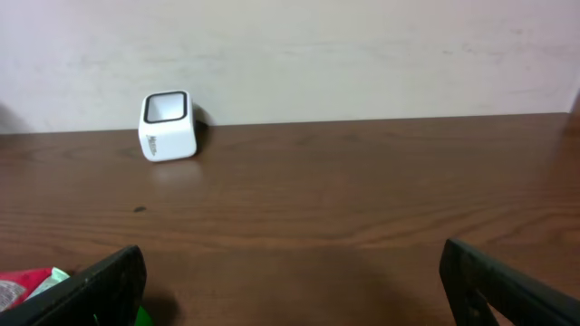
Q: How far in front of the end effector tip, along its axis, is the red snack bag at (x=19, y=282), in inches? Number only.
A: 4.7
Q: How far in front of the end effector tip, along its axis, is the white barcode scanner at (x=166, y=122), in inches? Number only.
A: 15.3
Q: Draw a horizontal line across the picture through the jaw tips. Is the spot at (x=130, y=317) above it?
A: no
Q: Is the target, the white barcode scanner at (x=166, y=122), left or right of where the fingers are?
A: left
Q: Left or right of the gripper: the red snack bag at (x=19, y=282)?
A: left
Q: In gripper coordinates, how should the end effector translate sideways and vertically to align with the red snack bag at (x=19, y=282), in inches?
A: left by 9.5, then down by 5.3
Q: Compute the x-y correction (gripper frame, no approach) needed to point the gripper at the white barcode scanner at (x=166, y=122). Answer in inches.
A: left by 7.9, then down by 2.7
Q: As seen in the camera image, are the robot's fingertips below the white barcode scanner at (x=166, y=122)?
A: yes
